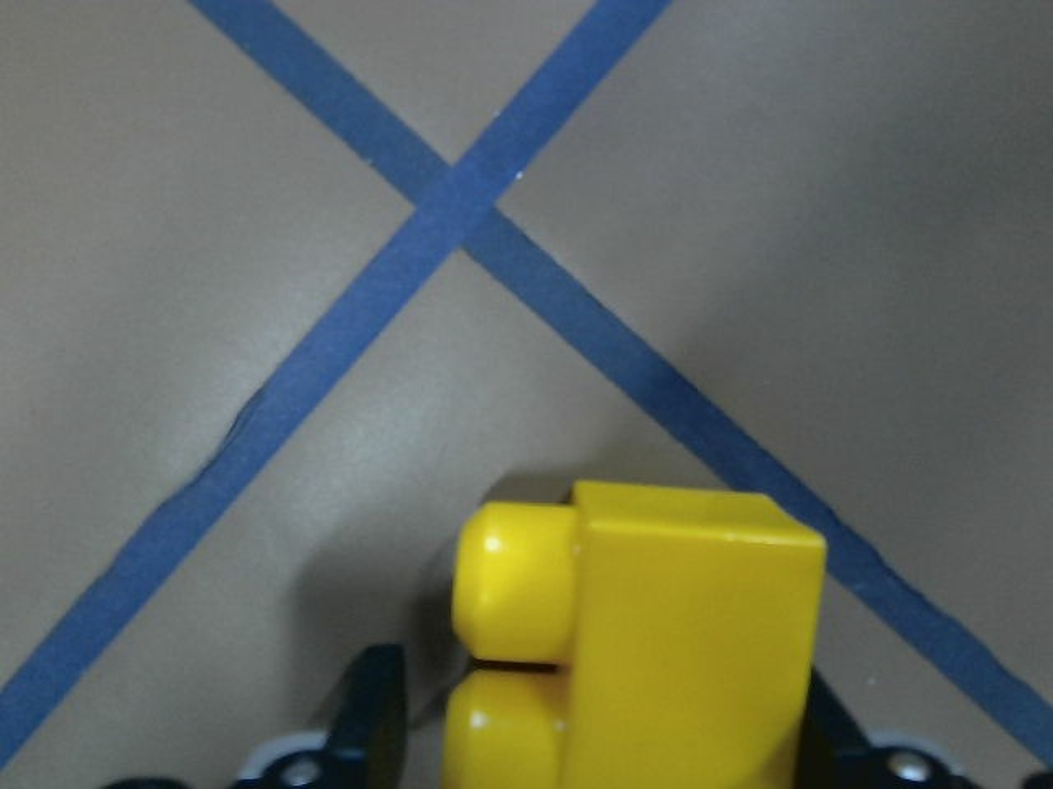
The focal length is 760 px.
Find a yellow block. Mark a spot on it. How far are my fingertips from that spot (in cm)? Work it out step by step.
Where the fingertips would meet: at (590, 671), depth ≈ 16.0 cm
Yellow block: at (670, 600), depth ≈ 11.9 cm
Forward = object depth - fingertip depth = 11.9 - 16.0 = -4.1 cm
Right of the fingertips ≈ 0.9 cm
Down from the fingertips ≈ -2.6 cm
Straight-line distance = √(forward² + right² + down²) = √((-4.1)² + 0.9² + (-2.6)²) = 4.9 cm
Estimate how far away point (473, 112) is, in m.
0.15
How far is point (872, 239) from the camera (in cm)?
15.1
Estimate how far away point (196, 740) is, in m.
0.15
